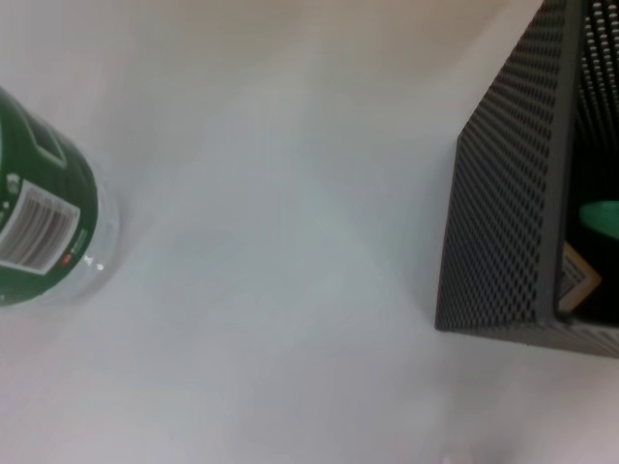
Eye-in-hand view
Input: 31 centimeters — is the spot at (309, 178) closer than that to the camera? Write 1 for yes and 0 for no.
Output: 1
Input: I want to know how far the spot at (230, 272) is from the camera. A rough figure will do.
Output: Around 20 centimeters.
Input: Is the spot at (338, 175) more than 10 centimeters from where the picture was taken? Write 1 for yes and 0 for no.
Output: 1
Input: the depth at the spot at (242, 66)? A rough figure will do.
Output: Around 22 centimeters.
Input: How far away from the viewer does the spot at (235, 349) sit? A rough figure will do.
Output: Around 20 centimeters.
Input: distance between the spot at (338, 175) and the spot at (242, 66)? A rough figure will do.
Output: Around 5 centimeters.
